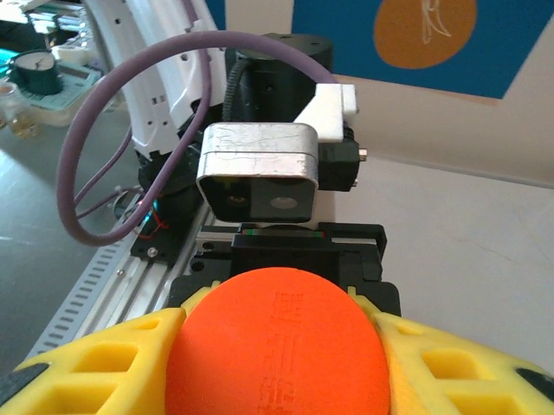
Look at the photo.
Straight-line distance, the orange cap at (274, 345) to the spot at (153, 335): 1.0 in.
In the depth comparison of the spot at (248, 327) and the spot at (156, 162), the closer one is the spot at (248, 327).
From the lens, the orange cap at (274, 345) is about 2.8 in away.
